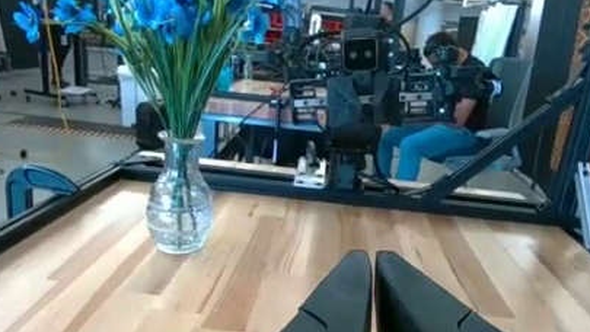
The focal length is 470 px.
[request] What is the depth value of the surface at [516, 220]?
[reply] 75.0 centimetres.
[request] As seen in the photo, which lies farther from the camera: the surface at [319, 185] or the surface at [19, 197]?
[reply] The surface at [319, 185].
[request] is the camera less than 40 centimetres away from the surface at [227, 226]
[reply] No.
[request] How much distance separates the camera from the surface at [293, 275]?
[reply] 51.9 centimetres.
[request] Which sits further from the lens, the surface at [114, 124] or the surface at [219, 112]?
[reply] The surface at [114, 124].
